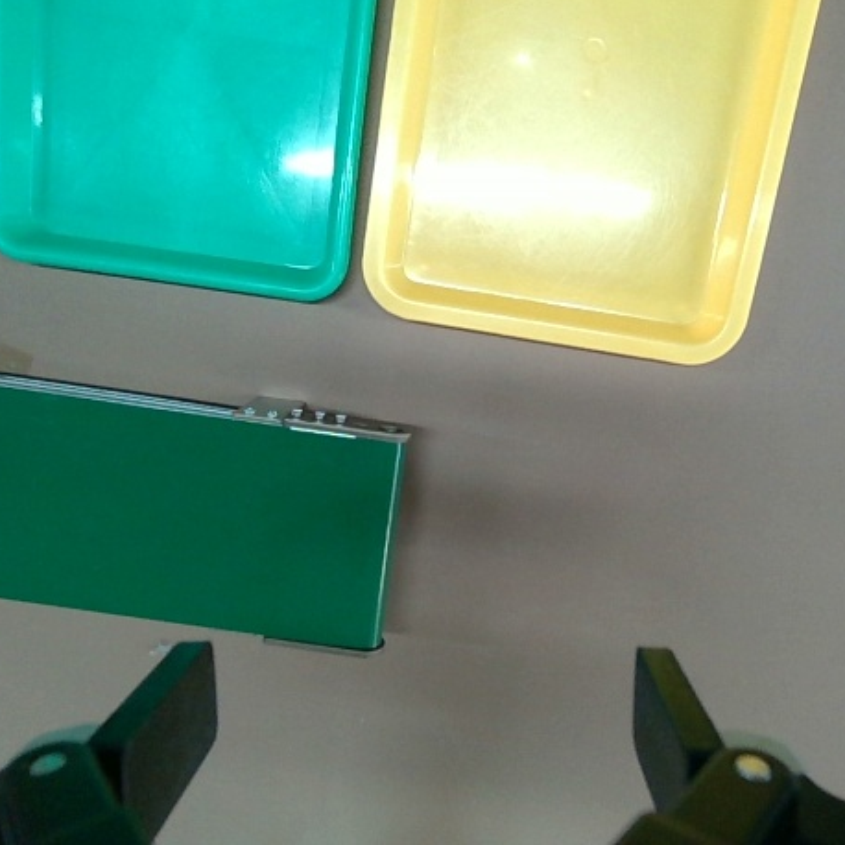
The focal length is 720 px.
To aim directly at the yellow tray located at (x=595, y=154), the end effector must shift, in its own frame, up.
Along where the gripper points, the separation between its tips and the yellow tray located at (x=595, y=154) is 350 millimeters.
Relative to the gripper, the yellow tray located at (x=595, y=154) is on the right.
